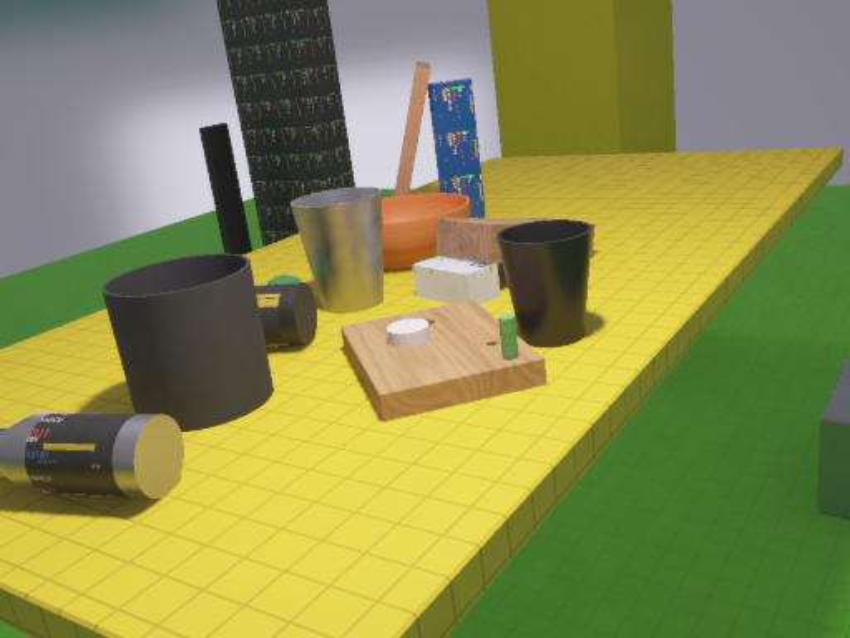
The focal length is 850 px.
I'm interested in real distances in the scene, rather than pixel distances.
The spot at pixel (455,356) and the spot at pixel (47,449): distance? 27.8 cm
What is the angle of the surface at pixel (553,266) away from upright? 7°
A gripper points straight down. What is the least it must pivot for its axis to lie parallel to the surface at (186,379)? 1°
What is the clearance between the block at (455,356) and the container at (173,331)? 6.5 cm
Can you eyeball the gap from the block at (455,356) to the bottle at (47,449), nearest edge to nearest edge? 13.0 cm
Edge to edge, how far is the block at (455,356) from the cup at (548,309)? 1.3 cm
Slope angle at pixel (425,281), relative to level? 90°
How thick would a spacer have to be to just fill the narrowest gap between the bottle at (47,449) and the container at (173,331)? 5.2 cm
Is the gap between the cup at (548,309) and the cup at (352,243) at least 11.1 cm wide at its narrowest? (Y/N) Y
